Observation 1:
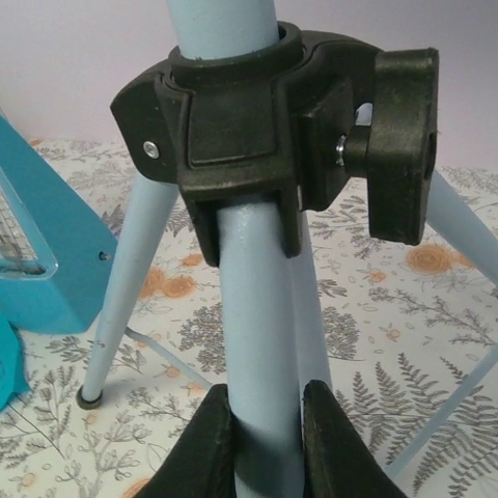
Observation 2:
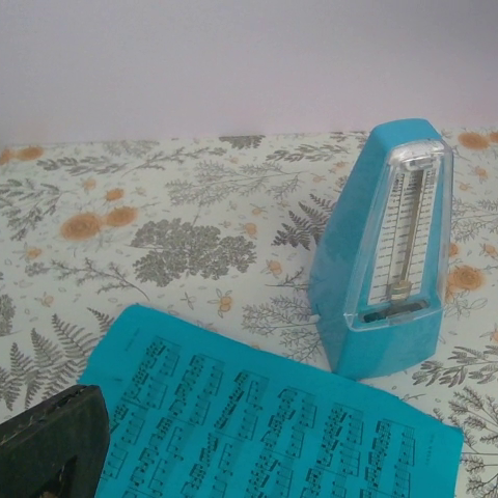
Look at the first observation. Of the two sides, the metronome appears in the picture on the left.
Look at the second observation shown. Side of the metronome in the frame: right.
